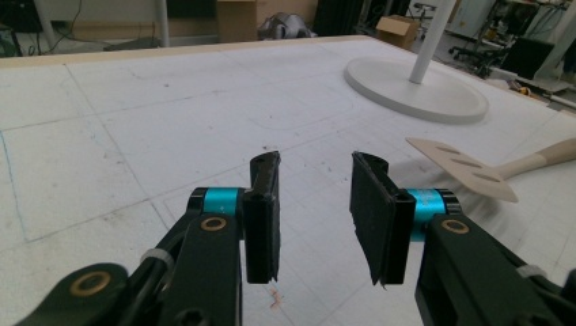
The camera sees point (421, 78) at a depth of 43 cm.
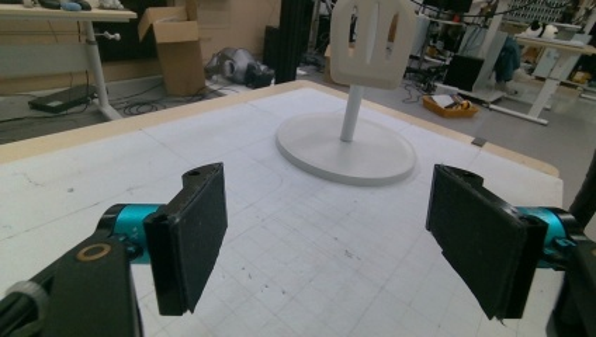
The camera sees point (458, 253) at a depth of 9 cm.
